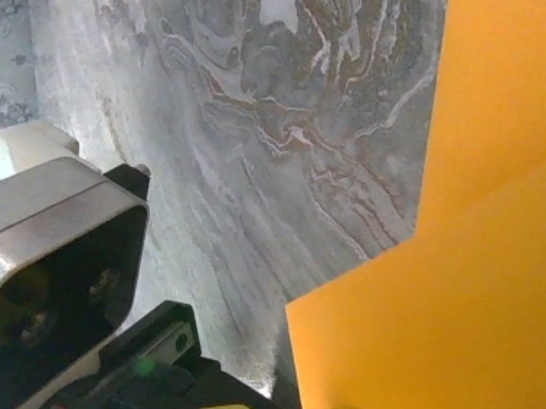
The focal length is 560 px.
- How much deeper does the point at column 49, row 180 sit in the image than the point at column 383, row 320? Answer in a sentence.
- Along the depth axis, the point at column 49, row 180 lies beyond the point at column 383, row 320 by 3.8cm.
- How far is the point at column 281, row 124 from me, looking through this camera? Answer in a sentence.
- The photo places the point at column 281, row 124 at a depth of 16.0cm.
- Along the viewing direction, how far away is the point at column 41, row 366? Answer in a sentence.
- Seen from the camera, the point at column 41, row 366 lies at a depth of 12.2cm.
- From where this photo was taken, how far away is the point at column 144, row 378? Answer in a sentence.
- The distance from the camera to the point at column 144, row 378 comes out to 15.5cm.
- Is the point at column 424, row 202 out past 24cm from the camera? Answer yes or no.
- No
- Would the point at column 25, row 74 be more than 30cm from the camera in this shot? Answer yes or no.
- Yes
